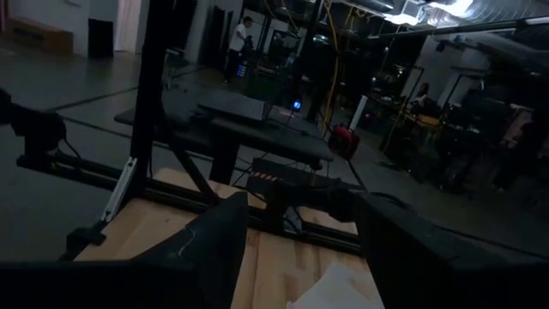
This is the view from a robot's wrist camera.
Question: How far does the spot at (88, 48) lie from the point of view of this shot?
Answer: About 473.1 centimeters

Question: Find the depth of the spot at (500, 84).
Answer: About 454.8 centimeters

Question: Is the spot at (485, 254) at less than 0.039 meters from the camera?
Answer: No

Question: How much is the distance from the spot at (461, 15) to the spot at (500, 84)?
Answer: About 143.5 centimeters

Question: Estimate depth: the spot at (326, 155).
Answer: About 100.3 centimeters

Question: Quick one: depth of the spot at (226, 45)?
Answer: About 511.0 centimeters

